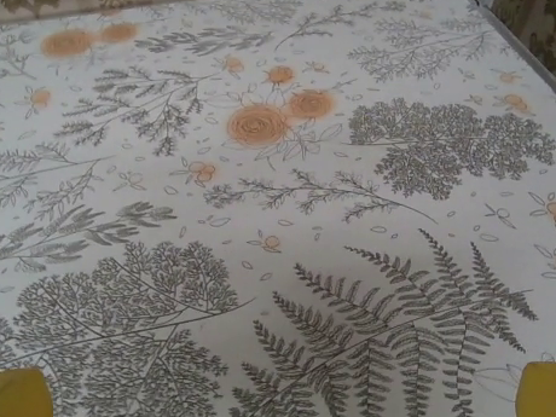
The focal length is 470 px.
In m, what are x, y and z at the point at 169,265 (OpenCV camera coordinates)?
(-0.057, 0.030, 0.247)

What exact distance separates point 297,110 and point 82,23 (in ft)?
0.686

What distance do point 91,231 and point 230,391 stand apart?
11.9 cm

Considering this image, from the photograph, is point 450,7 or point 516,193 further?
point 450,7

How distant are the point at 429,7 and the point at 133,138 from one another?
0.276 meters

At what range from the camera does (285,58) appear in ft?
1.178

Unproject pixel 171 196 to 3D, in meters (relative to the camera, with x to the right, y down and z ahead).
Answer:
(-0.062, -0.007, 0.276)

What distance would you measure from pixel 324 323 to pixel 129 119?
0.626 feet

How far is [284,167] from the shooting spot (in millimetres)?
290

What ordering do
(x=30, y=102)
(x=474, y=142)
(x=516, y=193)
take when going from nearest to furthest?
(x=516, y=193), (x=474, y=142), (x=30, y=102)

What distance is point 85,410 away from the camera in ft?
0.664

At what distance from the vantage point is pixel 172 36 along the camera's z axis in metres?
0.378

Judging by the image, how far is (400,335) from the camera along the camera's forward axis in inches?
8.76

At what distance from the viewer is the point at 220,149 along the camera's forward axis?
0.984ft

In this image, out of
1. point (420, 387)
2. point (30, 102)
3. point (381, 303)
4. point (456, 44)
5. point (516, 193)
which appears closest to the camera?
point (420, 387)

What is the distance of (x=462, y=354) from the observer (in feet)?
0.710

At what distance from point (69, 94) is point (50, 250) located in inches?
5.29

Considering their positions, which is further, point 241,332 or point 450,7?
point 450,7

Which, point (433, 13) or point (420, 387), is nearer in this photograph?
point (420, 387)

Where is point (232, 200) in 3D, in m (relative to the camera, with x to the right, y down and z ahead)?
(-0.026, -0.005, 0.274)

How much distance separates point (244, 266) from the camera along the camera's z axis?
0.809ft

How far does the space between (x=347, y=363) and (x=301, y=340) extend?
23mm

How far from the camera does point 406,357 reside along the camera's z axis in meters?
0.216
